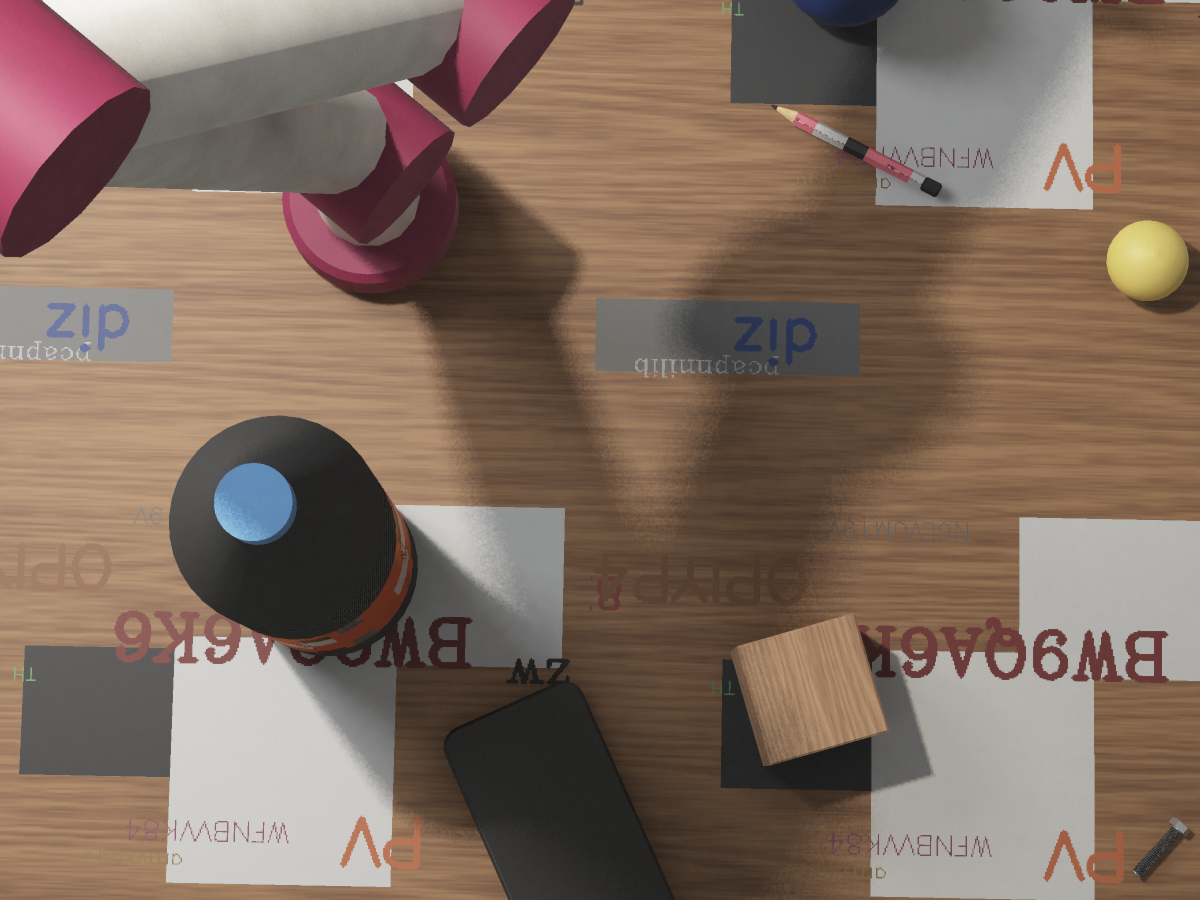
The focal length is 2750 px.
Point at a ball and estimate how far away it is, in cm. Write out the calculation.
Location: (1147, 260)
Endpoints: (1107, 260), (1188, 260)
Size in the image = 1188 - 1107 = 81 px
Physical size ≈ 3.9 cm
Distance from the camera = focal length · physical size / size in the image = 2750 · 3.9 / 81 = 132.4 cm
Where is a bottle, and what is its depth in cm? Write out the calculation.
Location: (293, 536)
Endpoints: (250, 628), (344, 439)
Size in the image = √((344 - 250)² + (628 - 439)²) = 211 px
Physical size ≈ 8.6 cm
Distance from the camera = focal length · physical size / size in the image = 2750 · 8.6 / 211 = 112.1 cm
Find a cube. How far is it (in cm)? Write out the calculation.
Location: (809, 690)
Endpoints: (746, 707), (871, 672)
Size in the image = √((871 - 746)² + (707 - 672)²) = 130 px
Physical size ≈ 6.1 cm
Distance from the camera = focal length · physical size / size in the image = 2750 · 6.1 / 130 = 129.0 cm
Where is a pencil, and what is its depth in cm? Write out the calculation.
Location: (861, 151)
Endpoints: (771, 105), (939, 191)
Size in the image = √((939 - 771)² + (191 - 105)²) = 189 px
Physical size ≈ 9.5 cm
Distance from the camera = focal length · physical size / size in the image = 2750 · 9.5 / 189 = 138.2 cm
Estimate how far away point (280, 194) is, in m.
1.380
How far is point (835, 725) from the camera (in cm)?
129.1
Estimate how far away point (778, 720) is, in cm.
129.1
